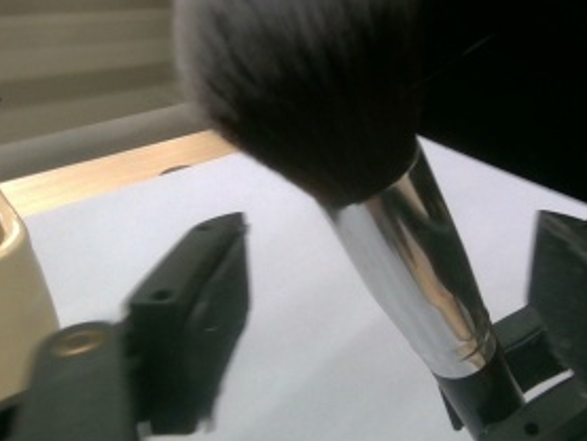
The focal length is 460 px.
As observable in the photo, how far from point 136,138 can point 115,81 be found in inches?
12.88

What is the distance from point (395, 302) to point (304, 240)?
266mm

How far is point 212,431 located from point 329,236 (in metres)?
0.17

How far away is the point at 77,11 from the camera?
135.1cm

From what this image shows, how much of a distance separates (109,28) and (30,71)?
0.25m

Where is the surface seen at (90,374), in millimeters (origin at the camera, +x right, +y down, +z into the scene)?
(-26, 20, 62)

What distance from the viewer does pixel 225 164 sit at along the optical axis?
0.45 metres

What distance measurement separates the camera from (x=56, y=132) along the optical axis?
146.1 centimetres

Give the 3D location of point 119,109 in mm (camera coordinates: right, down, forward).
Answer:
(-559, -364, 1568)

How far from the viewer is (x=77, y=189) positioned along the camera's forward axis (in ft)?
1.42

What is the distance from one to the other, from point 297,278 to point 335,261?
3.3 cm

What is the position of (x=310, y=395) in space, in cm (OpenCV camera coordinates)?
(1.0, 9.1, 24.0)

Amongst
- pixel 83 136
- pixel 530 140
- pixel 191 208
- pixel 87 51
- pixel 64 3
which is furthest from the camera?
pixel 83 136

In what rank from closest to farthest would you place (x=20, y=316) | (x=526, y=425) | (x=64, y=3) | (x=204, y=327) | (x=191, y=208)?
(x=204, y=327), (x=526, y=425), (x=20, y=316), (x=191, y=208), (x=64, y=3)

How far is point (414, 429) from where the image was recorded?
22.5 cm

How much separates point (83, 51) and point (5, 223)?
1.43 m

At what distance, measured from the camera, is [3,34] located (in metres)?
1.26

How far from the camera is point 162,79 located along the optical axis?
5.351 feet

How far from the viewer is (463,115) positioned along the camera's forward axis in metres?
0.99

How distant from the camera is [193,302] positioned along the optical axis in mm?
72

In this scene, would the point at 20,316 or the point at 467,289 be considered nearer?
the point at 467,289

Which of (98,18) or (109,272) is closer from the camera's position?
(109,272)

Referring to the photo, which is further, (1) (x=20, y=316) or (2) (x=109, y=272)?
(2) (x=109, y=272)
